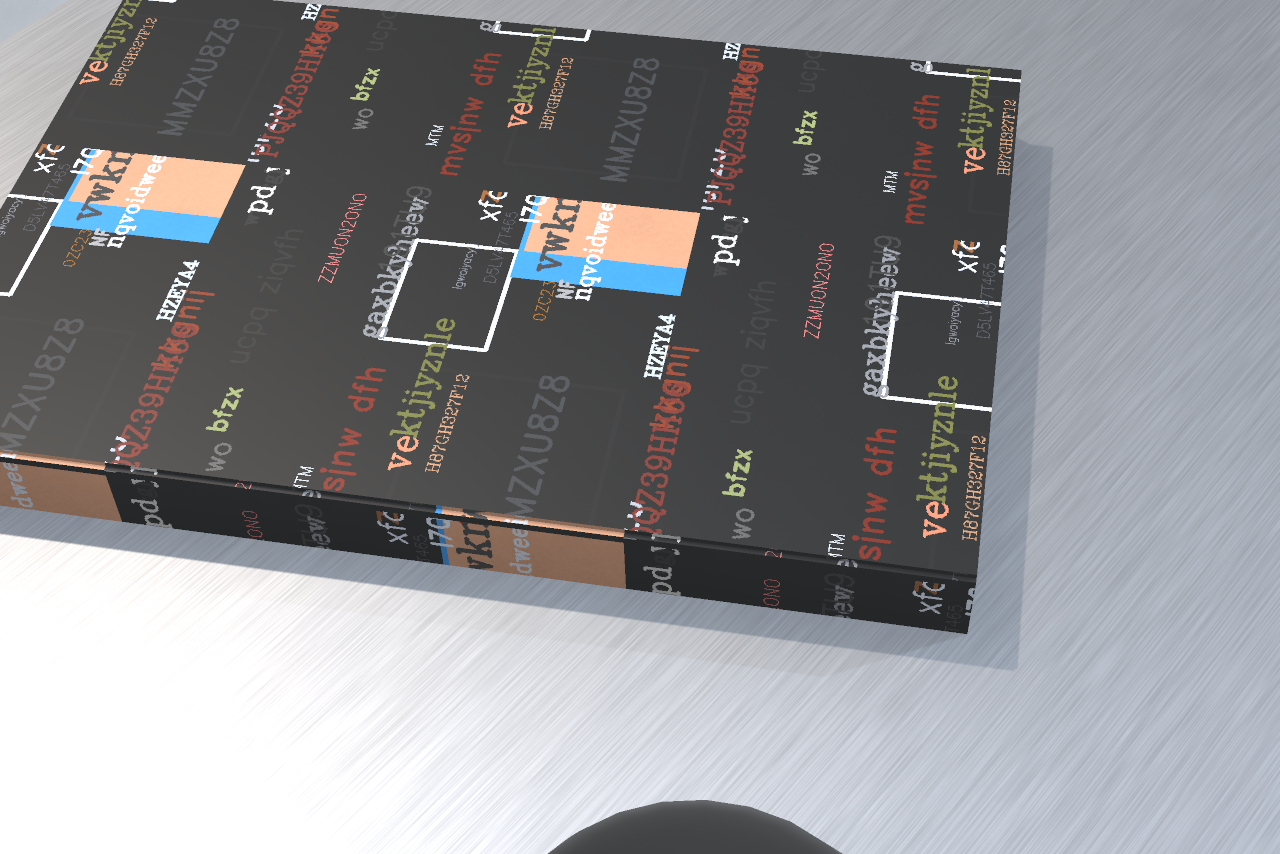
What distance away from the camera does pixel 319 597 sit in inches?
14.50

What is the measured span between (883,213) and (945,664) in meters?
0.103

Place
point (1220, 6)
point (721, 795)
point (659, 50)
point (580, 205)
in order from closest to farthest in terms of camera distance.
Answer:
point (721, 795)
point (580, 205)
point (659, 50)
point (1220, 6)

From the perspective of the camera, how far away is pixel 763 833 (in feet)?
0.872

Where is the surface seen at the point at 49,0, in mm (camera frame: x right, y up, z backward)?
(-281, 203, -936)

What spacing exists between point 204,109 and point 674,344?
12.8cm

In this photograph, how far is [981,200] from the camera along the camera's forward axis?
412mm

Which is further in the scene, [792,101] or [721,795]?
[792,101]

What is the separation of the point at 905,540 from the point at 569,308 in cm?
8.6

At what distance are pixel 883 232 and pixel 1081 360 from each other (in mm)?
48

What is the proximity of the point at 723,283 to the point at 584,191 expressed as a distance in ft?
0.133

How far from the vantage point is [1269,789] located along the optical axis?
0.336 metres

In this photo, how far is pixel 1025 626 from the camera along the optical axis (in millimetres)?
360

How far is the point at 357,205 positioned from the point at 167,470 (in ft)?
0.257

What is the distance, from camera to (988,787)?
1.108ft

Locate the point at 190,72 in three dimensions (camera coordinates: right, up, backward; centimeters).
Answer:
(-10.2, 8.1, -44.7)

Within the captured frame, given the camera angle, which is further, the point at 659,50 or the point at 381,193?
the point at 659,50

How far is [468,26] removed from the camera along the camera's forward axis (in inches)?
17.94

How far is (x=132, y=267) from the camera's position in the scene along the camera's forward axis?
1.328 ft

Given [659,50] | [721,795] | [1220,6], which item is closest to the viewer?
[721,795]

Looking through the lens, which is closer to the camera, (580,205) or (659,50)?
(580,205)

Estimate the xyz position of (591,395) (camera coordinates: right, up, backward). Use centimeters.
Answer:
(-0.9, 0.6, -37.8)

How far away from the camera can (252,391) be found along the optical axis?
0.381 metres
